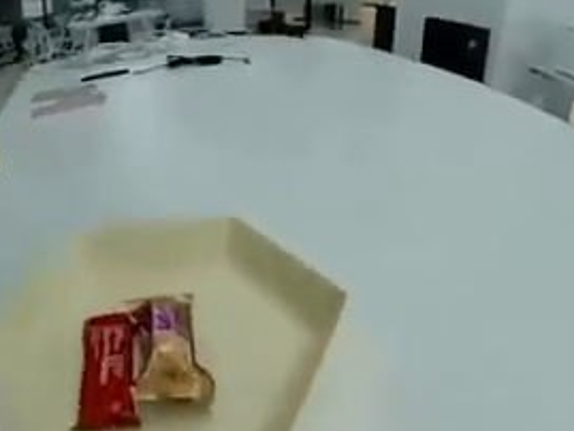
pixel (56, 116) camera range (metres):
0.732
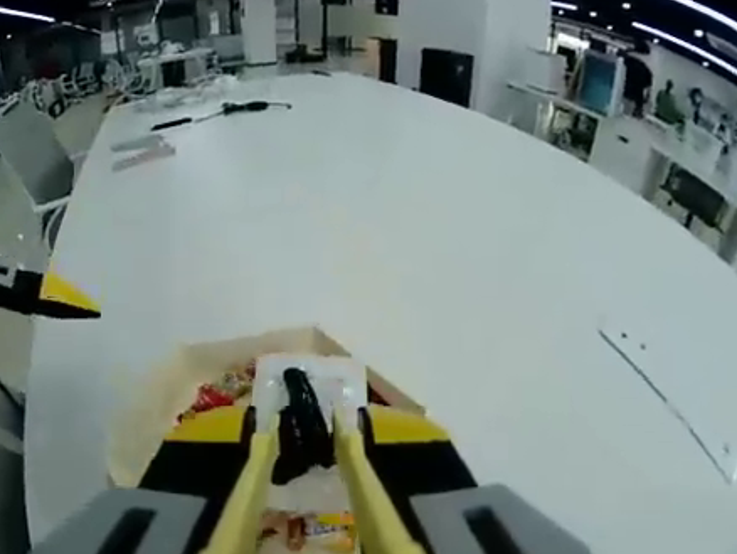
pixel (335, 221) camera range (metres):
0.473
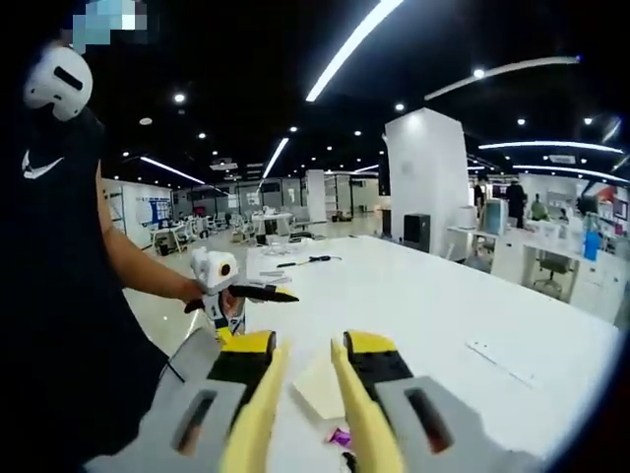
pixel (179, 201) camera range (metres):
5.738
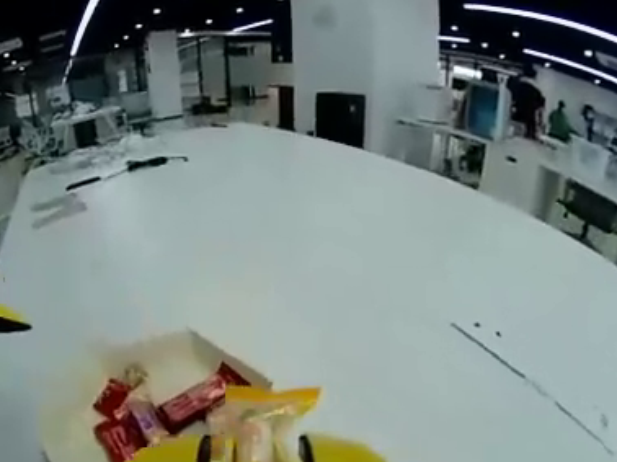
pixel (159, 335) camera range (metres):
0.320
